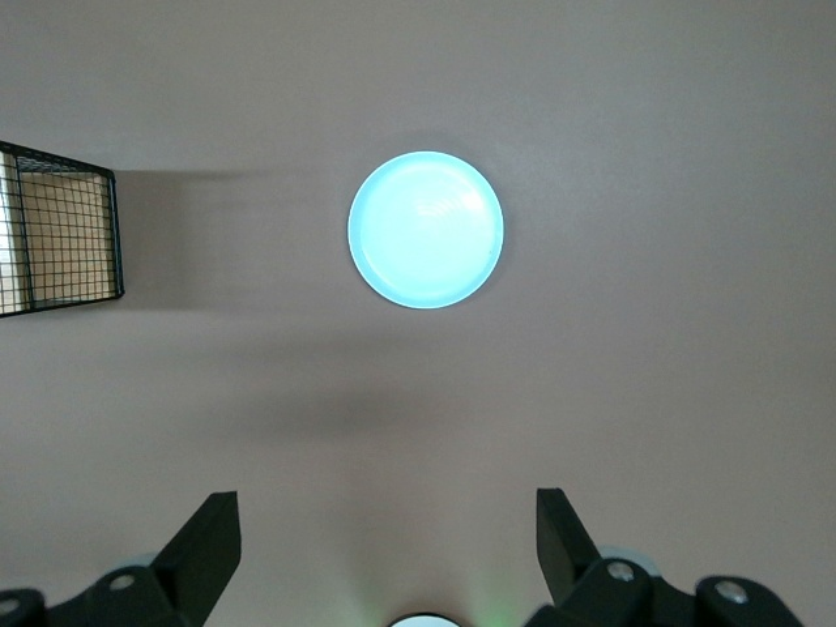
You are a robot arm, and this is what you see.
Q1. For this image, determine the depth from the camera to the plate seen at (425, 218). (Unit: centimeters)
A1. about 61.3 cm

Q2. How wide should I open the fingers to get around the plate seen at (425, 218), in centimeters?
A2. about 18.7 cm

